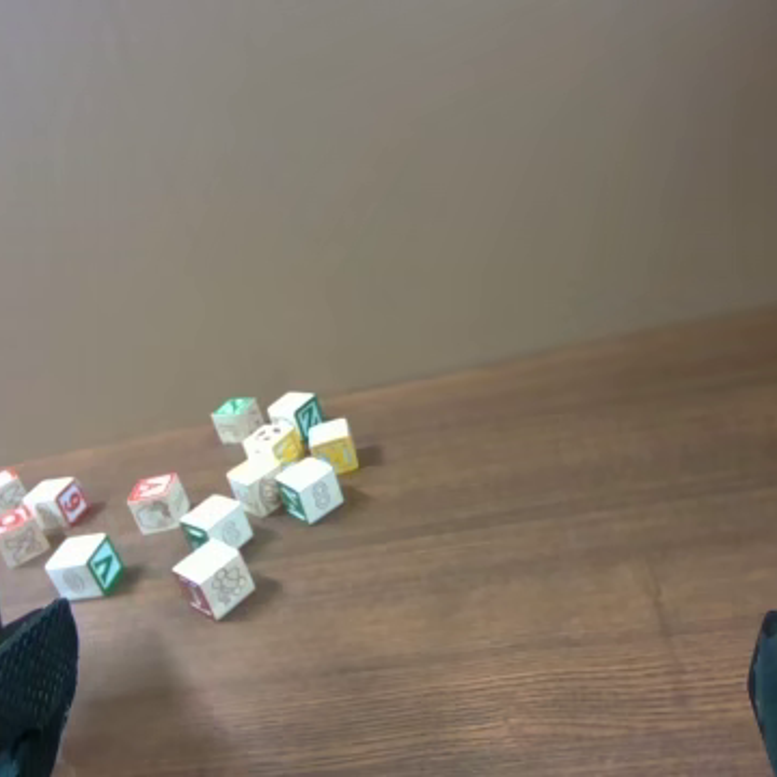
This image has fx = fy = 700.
> If the ringed cube located at (83,564) slid into the pale wooden figure-eight cube located at (212,570), which way would the pale wooden figure-eight cube located at (212,570) get knocked from the camera's view, right or left?
Right
> Does the pale wooden figure-eight cube located at (212,570) lie within pixel columns width / 2 to width?
No
> With the picture turned half a revolution, where would the gripper lie relative to the ringed cube located at (83,564), left or right?
Left
